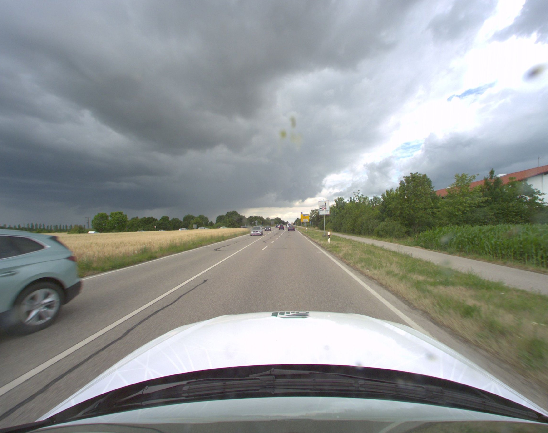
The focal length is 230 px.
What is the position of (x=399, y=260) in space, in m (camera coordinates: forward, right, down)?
(7.76, 4.41, 1.53)

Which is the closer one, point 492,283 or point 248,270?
point 492,283

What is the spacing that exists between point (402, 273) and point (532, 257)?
7.79 metres

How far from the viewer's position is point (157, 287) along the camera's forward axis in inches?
235

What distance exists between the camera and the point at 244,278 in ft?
22.1

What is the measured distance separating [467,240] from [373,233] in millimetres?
14442

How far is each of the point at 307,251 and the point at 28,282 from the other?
11.2 meters

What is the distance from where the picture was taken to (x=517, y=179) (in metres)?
28.7

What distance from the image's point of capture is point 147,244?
52.6 ft

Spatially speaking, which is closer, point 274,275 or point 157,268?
point 274,275

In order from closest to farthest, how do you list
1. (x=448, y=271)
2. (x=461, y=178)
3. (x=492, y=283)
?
(x=492, y=283) < (x=448, y=271) < (x=461, y=178)

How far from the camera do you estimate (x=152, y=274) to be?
8110 millimetres

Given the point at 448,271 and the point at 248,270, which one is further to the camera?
the point at 248,270

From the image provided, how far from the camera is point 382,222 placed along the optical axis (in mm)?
24295

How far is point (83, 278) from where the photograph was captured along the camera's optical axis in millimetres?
4510

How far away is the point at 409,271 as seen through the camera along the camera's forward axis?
6096 mm

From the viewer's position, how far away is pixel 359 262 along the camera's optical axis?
821cm

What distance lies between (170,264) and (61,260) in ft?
20.0

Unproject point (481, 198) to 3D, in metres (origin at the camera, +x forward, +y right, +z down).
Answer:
(21.83, 20.65, -1.82)

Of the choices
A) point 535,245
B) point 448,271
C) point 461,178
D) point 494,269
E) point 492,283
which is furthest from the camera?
point 461,178

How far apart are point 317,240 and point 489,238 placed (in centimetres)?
1248

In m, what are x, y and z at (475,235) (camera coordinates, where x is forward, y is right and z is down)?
(11.42, 10.54, 0.97)

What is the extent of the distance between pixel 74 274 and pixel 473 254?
1370cm
